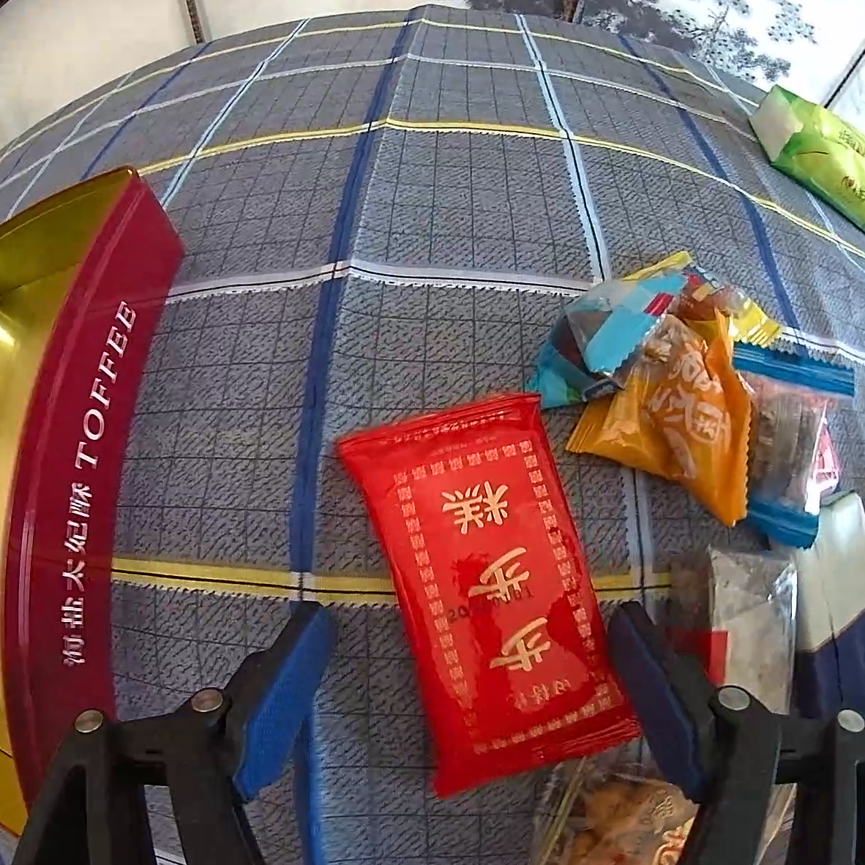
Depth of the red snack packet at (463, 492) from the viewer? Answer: 12.0 cm
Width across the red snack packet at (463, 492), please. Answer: 5.0 cm
